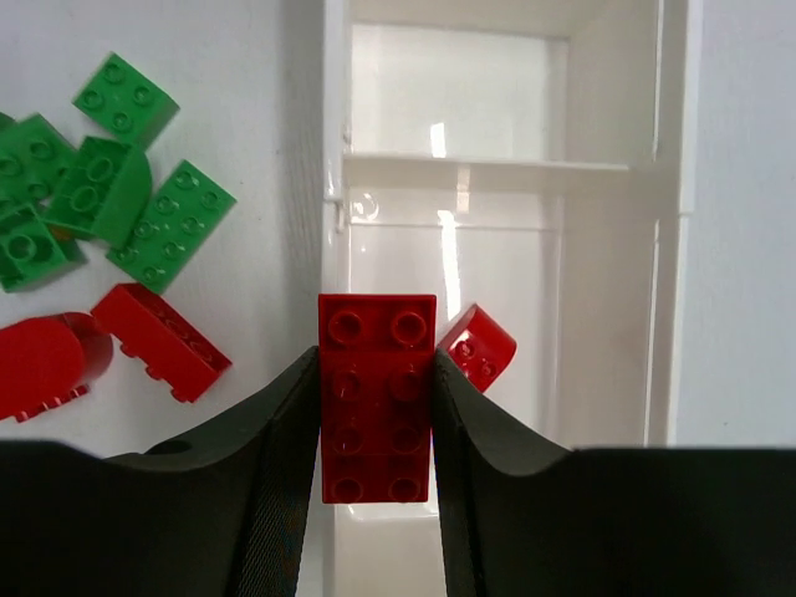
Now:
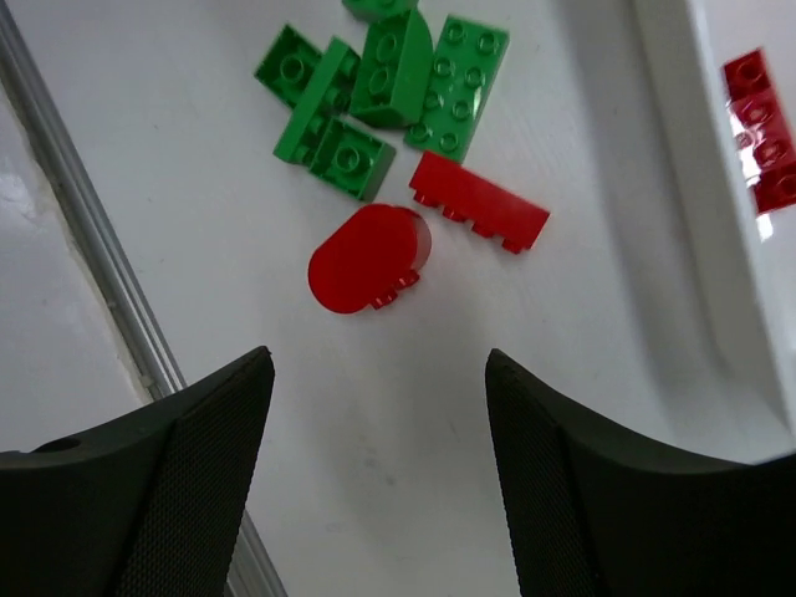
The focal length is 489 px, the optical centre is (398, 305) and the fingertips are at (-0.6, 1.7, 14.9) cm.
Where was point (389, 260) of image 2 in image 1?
[46, 378]
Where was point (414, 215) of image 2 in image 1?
[92, 334]
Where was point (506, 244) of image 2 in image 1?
[174, 392]
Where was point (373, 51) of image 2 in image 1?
[85, 165]
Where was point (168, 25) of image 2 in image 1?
out of view
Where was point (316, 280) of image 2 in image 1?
out of view
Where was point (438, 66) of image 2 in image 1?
[159, 203]
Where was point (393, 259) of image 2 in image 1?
[51, 378]
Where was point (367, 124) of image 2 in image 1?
[61, 232]
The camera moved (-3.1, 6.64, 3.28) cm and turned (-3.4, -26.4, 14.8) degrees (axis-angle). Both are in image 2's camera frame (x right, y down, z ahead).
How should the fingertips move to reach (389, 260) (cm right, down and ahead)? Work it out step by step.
In image 1: (46, 378)
Lens distortion: small
Corrected for the turn = (46, 378) rotated by (3.4, 26.4, -14.8) degrees = (337, 384)
Shift in y = 384 - 260 = 124 px
Pixels from centre = 384 - 305 = 79 px
Depth = (focal length · move down - pixels from centre · move ahead) / shift = (489 · 6.64 - 79 · 3.28) / 124 = (3246.96 - 259.12) / 124 = 2987.84 / 124 = 24.1 cm
Right of the camera = (x - centre x) · depth / focal length = (389 - 398) · 24.1 / 489 = -0.4 cm
Down from the camera = (y - centre y) · depth / focal length = (260 - 305) · 24.1 / 489 = -2.2 cm
Offset = (right, down, depth) - fingertips = (-0.4, -2.2, 24.1) - (-0.6, 1.7, 14.9) = (0.2, -3.9, 9.2) cm
Is that point where the fingertips would close? no
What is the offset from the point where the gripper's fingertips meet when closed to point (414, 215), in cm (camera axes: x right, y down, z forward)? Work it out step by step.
In image 1: (92, 334)
Lens distortion: small
Corrected for the turn = (92, 334) rotated by (3.4, 26.4, -14.8) degrees = (359, 342)
Shift in y = 342 - 215 = 127 px
Pixels from centre = 342 - 305 = 37 px
Depth = (focal length · move down - pixels from centre · move ahead) / shift = (489 · 6.64 - 37 · 3.28) / 127 = (3246.96 - 121.36) / 127 = 3125.6 / 127 = 24.6 cm
Right of the camera = (x - centre x) · depth / focal length = (414 - 398) · 24.6 / 489 = 0.8 cm
Down from the camera = (y - centre y) · depth / focal length = (215 - 305) · 24.6 / 489 = -4.5 cm
Offset = (right, down, depth) - fingertips = (0.8, -4.5, 24.6) - (-0.6, 1.7, 14.9) = (1.4, -6.2, 9.7) cm
Is that point where the fingertips would close? no
